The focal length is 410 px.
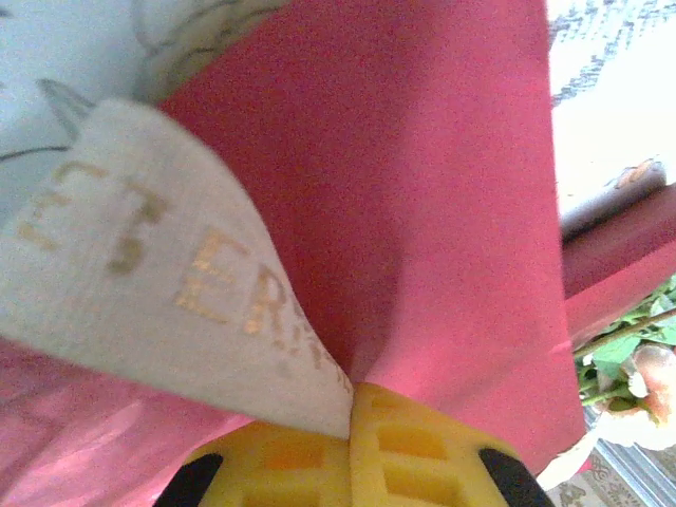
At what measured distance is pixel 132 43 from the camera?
0.154ft

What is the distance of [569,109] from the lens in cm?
9.6

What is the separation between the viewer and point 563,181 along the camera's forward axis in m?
0.119

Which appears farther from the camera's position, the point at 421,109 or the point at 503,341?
the point at 503,341

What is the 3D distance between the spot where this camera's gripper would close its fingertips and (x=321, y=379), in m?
0.030

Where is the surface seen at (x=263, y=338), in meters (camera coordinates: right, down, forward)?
(-0.011, 0.012, 0.057)

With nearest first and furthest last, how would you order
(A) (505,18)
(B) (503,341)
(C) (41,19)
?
(C) (41,19) → (A) (505,18) → (B) (503,341)

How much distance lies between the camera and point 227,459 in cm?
6.2

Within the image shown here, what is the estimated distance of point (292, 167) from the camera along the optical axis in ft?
0.209

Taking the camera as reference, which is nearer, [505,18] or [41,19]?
[41,19]

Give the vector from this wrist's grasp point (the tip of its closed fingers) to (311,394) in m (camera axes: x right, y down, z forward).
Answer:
(-0.007, -0.012, -0.029)

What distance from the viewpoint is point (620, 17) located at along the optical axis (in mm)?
83

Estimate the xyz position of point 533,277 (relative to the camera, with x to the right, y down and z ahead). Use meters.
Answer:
(0.048, 0.006, 0.103)

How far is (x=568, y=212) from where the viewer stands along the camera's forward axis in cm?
13.6

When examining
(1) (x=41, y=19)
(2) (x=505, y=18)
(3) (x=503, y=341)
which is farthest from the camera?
(3) (x=503, y=341)

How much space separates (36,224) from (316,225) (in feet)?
0.131

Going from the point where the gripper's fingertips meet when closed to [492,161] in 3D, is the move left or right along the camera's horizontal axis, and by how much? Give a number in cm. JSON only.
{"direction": "right", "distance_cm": 2.7}

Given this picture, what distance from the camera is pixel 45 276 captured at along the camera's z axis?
43 mm

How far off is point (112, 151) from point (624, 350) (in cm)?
31.1

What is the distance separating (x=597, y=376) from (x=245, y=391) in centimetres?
32.2

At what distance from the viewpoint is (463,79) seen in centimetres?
6.5

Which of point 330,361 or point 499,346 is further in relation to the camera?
point 499,346

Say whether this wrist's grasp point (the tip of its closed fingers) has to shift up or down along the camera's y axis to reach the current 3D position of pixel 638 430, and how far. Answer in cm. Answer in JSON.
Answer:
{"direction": "down", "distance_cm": 8.6}

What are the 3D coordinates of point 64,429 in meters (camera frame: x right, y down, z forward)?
(-0.051, 0.032, 0.075)

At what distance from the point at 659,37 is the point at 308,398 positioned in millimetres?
111

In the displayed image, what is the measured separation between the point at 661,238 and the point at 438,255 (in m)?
0.090

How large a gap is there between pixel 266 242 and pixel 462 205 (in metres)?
0.041
